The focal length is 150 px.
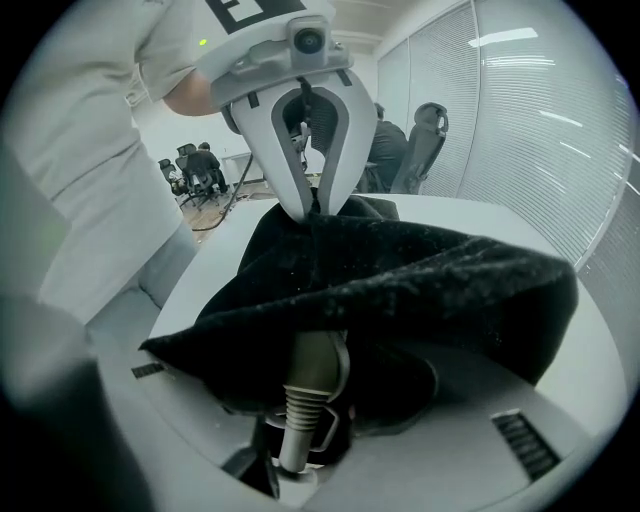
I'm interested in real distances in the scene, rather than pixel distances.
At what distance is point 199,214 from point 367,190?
262.0 cm

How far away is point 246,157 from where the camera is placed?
7.925ft

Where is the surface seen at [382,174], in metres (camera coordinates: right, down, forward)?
(0.377, -0.506, 0.861)

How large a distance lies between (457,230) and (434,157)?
0.91m

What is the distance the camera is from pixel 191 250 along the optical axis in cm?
25.5

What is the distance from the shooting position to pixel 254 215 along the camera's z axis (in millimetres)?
282

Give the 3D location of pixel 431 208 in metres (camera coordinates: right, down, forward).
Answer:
(0.250, -0.106, 0.299)

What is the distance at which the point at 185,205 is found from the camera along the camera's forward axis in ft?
8.18

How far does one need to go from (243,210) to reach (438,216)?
420 mm

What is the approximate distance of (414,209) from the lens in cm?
29.5

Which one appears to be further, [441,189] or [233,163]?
[233,163]

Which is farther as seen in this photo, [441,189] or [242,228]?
[441,189]

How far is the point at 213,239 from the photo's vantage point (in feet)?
0.77

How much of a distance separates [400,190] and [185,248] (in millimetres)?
1030

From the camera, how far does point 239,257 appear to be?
0.642 ft

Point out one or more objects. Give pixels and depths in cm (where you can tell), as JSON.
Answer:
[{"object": "hair dryer", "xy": [312, 376]}, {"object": "glass wall", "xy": [560, 120]}, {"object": "office chair", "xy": [425, 139], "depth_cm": 61.2}]

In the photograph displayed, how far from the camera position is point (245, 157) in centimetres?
241.1
